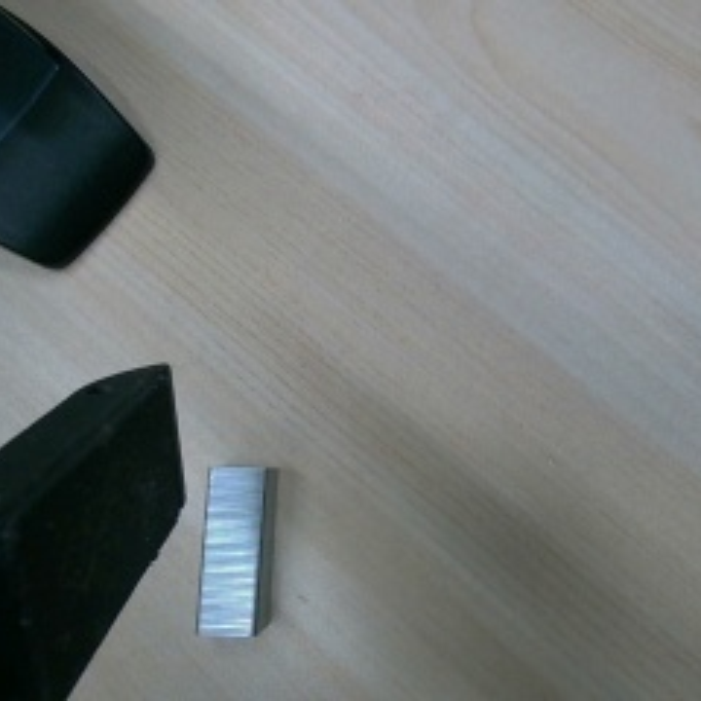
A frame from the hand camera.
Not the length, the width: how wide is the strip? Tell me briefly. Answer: Maybe 1.4 centimeters.
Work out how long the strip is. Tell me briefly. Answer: Roughly 3.4 centimeters.
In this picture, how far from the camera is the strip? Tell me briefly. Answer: I'd estimate 13.1 centimeters.
